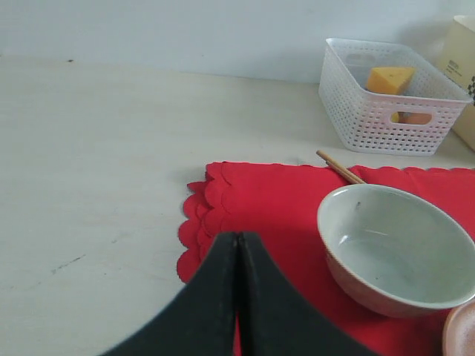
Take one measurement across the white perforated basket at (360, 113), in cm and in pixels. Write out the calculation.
Physical size ≈ 22.3 cm
Edges: (318, 92), (465, 105)
Apparent size = sqrt((465 - 318)^2 + (105 - 92)^2) = 148 px
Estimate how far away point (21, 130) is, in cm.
46.2
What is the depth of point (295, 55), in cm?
64.7
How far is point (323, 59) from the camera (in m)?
0.652
